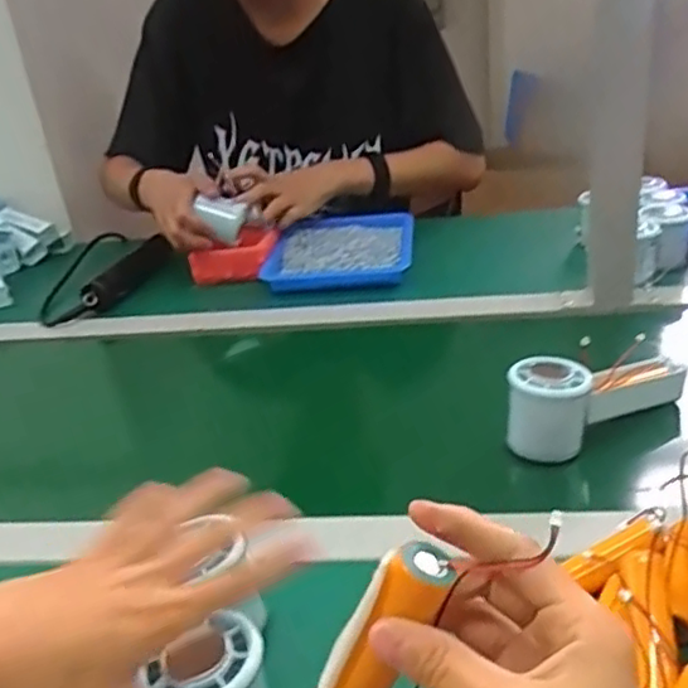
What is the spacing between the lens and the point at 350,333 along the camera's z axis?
1255 millimetres

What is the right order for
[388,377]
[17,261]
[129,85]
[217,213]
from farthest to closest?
[388,377]
[129,85]
[17,261]
[217,213]

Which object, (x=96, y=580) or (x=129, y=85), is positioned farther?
(x=129, y=85)

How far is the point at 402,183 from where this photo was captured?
3.475ft

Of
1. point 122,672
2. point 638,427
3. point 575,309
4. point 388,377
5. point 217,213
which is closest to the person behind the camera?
point 122,672

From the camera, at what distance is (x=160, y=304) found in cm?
87.7

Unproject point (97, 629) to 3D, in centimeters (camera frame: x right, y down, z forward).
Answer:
(-9.7, 11.3, 29.4)

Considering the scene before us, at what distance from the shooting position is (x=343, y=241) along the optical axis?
0.938 meters

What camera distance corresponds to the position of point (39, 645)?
11.04 inches

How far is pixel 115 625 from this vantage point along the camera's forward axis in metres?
0.298

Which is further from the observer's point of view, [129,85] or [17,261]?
[129,85]

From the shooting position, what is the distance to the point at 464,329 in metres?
1.239

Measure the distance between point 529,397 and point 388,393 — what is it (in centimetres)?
82.2

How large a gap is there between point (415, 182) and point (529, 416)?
622 millimetres

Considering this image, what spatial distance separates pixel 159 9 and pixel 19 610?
981 mm

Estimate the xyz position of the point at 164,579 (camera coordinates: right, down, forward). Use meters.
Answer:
(-0.078, 0.102, 0.322)

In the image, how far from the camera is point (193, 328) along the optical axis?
32.34 inches

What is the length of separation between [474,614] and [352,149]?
88.7cm

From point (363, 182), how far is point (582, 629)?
0.857 metres

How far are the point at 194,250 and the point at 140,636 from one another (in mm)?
639

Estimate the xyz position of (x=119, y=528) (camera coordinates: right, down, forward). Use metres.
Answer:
(-0.106, 0.087, 0.350)

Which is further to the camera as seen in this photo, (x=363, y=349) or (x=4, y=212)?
(x=363, y=349)

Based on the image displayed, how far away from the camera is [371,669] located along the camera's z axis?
26.3 cm
